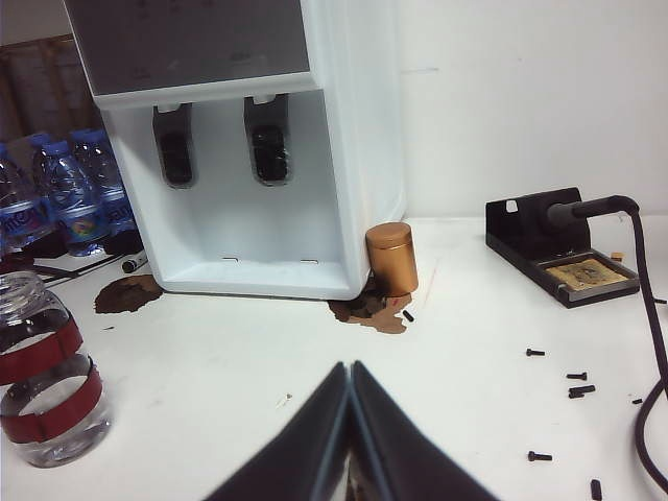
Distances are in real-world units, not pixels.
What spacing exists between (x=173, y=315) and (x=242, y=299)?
7.4 cm

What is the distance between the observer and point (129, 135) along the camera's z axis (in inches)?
19.18

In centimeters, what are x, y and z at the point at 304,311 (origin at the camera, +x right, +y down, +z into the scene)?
(-3.6, 6.3, 48.0)

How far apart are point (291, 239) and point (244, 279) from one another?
69mm

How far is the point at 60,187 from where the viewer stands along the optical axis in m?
0.680

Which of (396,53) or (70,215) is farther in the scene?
(70,215)

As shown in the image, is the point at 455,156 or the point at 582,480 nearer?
the point at 582,480

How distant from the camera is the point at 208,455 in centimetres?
32.6

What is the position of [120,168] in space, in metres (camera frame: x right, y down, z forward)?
(-0.231, -0.085, 0.502)

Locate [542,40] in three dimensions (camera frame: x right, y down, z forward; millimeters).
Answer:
(230, -239, 544)

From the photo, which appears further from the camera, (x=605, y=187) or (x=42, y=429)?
(x=605, y=187)

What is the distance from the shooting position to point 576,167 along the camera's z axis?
0.594 meters

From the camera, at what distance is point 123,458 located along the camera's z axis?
13.13 inches

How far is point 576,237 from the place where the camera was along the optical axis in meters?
0.488

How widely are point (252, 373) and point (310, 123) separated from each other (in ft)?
0.734

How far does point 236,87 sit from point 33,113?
7.998 feet

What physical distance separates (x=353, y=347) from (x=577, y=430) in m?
0.181

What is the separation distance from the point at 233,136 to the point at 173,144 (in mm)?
62

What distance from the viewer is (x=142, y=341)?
468 mm

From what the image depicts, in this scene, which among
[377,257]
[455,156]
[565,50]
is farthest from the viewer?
[455,156]

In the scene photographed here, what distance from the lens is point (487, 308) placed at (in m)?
0.446

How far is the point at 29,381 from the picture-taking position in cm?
30.6

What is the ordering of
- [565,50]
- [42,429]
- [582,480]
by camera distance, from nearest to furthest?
[582,480], [42,429], [565,50]
